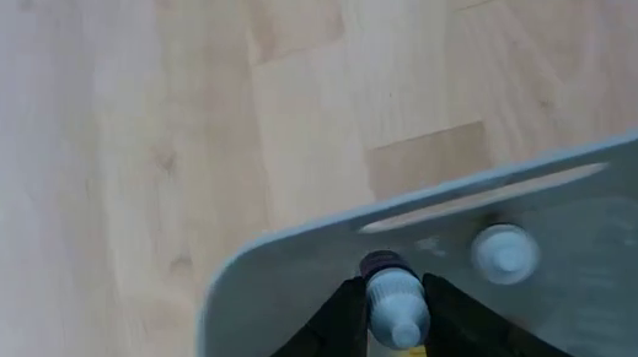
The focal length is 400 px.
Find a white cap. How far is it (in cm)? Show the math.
Position in the image: (504, 250)
Edges: (472, 254), (539, 254)
Span in pixels = 539 − 472 = 67 px
True span ≈ 2.1 cm
Depth = focal length × true span / span in pixels = 400 × 2.1 / 67 = 12.5 cm
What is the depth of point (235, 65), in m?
0.180
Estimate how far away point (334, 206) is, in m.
0.164
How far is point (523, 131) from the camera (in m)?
0.145
